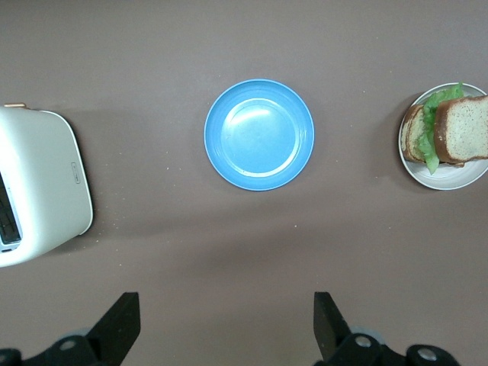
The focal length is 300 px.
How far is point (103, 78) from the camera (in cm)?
52.5
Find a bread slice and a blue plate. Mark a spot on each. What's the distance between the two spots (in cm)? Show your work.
Bread slice: at (461, 118), depth ≈ 48.5 cm
Blue plate: at (258, 133), depth ≈ 54.3 cm
Difference in the image plane ≈ 33.5 cm
Depth difference = 54.3 − 48.5 = 5.8 cm
Total distance = √(difference in the image plane² + depth difference²) = √(33.5² + 5.8²) = 34.0 cm
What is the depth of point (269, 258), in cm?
58.9
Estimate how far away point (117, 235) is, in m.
0.568
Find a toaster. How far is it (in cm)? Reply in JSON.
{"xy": [46, 209], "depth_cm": 41.6}
